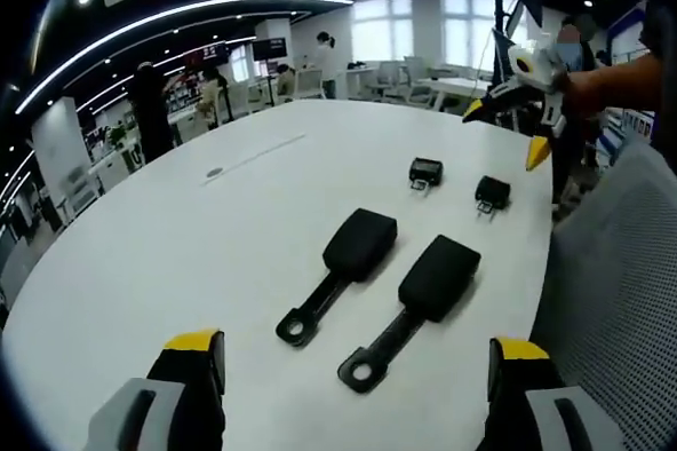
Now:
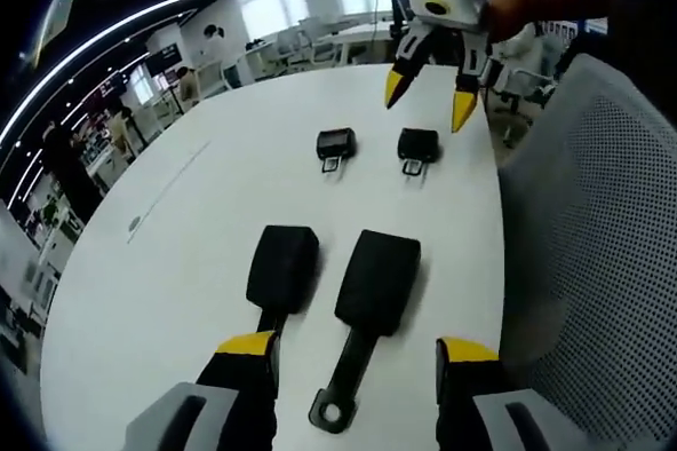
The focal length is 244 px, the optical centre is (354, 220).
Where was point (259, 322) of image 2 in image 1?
[321, 281]
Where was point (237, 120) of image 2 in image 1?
[337, 126]
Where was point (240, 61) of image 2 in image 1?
[340, 77]
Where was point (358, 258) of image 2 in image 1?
[429, 253]
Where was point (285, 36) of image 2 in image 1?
[387, 67]
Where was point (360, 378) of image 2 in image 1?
[398, 350]
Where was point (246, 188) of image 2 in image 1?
[339, 180]
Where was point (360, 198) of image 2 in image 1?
[437, 217]
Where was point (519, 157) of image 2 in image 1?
[571, 221]
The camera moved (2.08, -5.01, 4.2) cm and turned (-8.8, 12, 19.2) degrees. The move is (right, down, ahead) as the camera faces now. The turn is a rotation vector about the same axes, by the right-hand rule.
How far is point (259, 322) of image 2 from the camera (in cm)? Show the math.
Match in image 1: (321, 281)
Lens distortion: too large to triangulate
Estimated depth ≈ 18.3 cm
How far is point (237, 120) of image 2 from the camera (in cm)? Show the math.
Match in image 1: (337, 126)
Lens distortion: too large to triangulate
Estimated depth ≈ 49.2 cm
